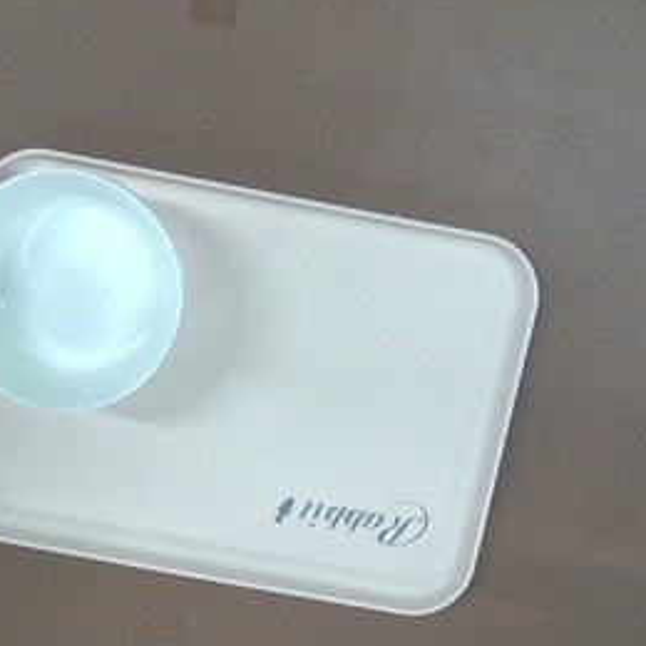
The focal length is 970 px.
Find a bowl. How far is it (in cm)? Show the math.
Pixel: (60, 267)
Opposite edges: (60, 170), (60, 408)
Size in the image = 408 - 170 = 238 px
Physical size ≈ 12.0 cm
Distance from the camera = focal length * physical size / size in the image = 970 * 12.0 / 238 = 48.9 cm
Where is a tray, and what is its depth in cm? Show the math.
Pixel: (309, 448)
Opposite edges: (196, 574), (270, 194)
Size in the image = sqrt((270 - 196)^2 + (574 - 194)^2) = 387 px
Physical size ≈ 22.1 cm
Distance from the camera = focal length * physical size / size in the image = 970 * 22.1 / 387 = 55.4 cm
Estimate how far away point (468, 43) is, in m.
0.504
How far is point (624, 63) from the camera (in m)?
0.505
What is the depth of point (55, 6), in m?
0.503
